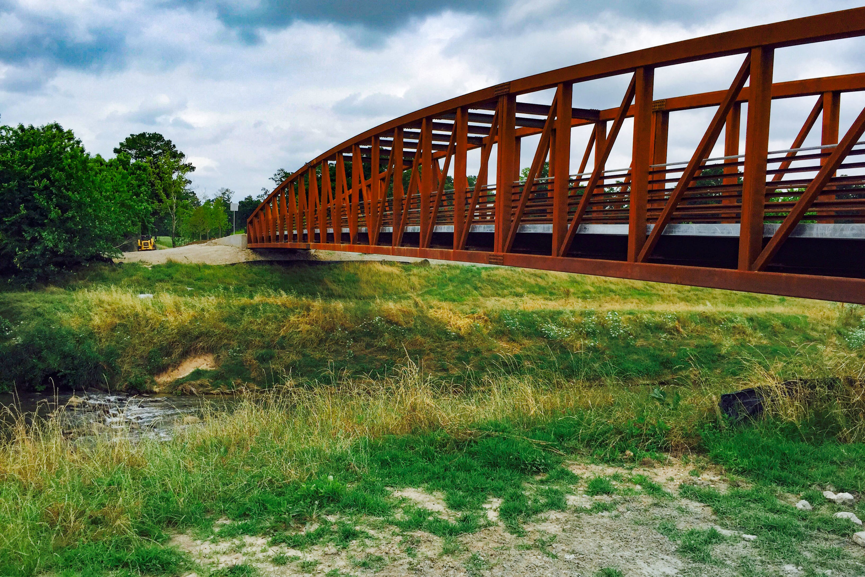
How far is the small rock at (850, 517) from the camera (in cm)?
552.3
